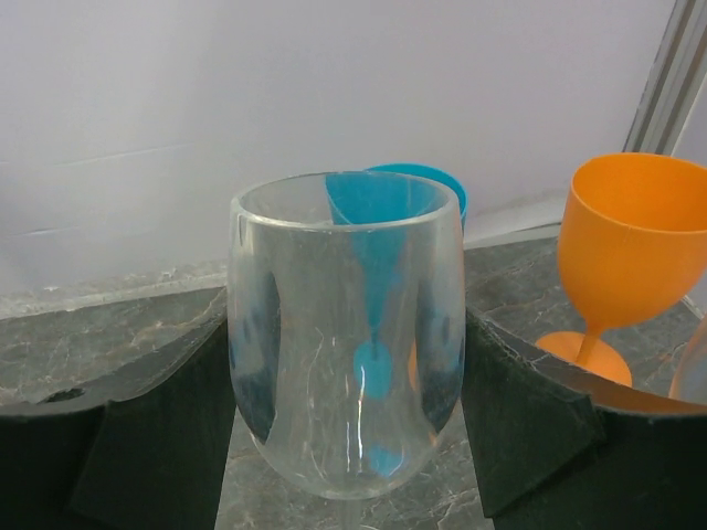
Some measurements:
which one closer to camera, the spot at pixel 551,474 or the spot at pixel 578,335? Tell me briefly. The nearer one is the spot at pixel 551,474.
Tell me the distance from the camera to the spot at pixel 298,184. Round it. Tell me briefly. Around 13 cm.
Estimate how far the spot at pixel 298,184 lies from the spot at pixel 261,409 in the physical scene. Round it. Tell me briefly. About 7 cm, straight-line.
